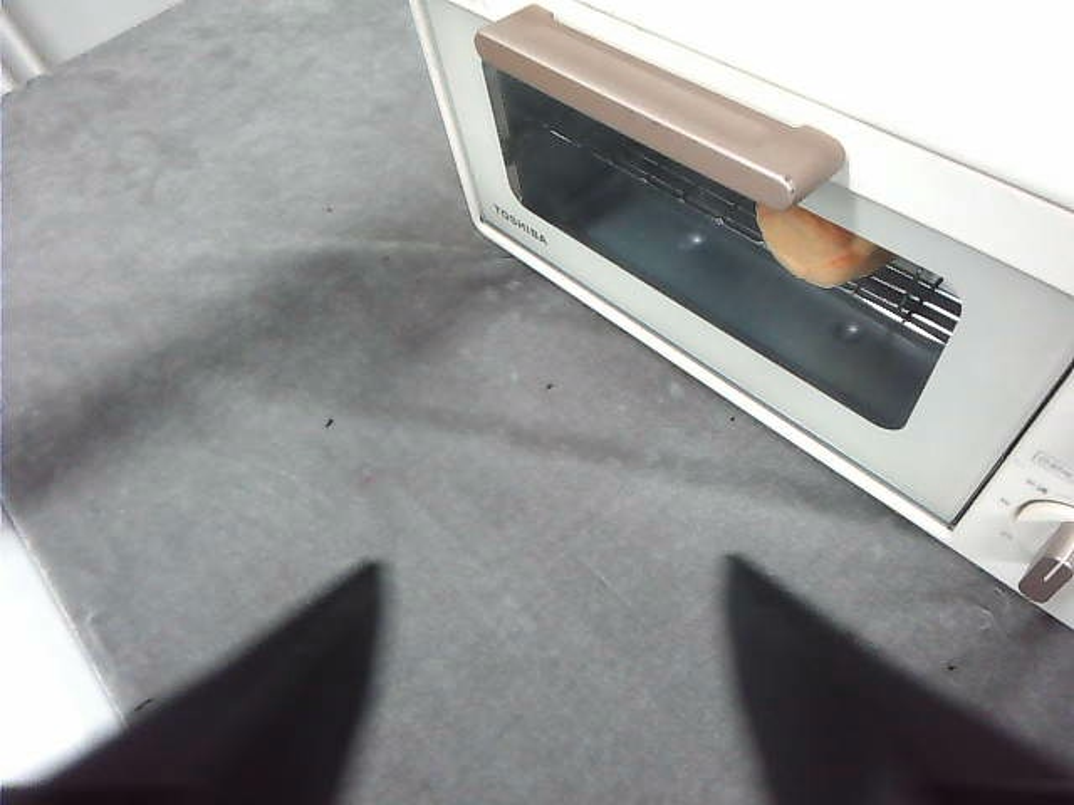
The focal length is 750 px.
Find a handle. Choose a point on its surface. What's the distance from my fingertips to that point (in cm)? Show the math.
Where the fingertips would meet: at (556, 581), depth ≈ 12.3 cm
Handle: at (769, 160), depth ≈ 21.9 cm
Forward = object depth − fingertip depth = 21.9 − 12.3 = 9.6 cm
Right of the fingertips ≈ 6.2 cm
Down from the fingertips ≈ -9.9 cm
Distance = √(forward² + right² + down²) = √(9.6² + 6.2² + (-9.9)²) = 15.1 cm
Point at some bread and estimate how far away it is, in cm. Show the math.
Position in the image: (811, 247)
Edges: (757, 221), (863, 274)
Size in the image = √((863 − 757)² + (274 − 221)²) = 119 px
Actual size ≈ 5.1 cm
Depth = focal length × actual size / size in the image = 750 × 5.1 / 119 = 32.1 cm
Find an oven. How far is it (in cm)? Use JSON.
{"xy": [609, 108], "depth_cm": 25.8}
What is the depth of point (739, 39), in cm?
23.6
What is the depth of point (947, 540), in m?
0.32
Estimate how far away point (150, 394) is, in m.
0.45
